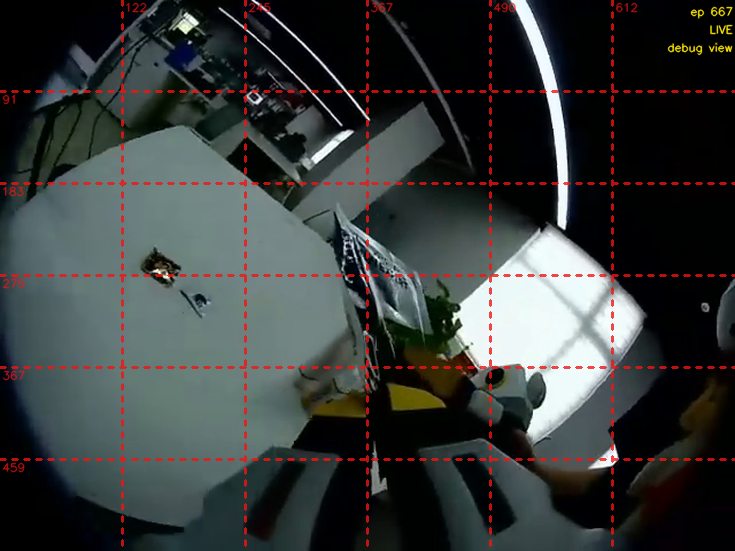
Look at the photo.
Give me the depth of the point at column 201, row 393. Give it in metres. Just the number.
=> 0.22
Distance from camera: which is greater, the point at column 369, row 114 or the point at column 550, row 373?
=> point at column 369, row 114
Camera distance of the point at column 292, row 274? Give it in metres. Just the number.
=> 0.69
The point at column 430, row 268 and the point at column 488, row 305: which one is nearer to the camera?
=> point at column 488, row 305
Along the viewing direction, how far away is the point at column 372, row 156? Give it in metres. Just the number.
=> 2.78
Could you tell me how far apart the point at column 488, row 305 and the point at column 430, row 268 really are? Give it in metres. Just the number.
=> 0.91
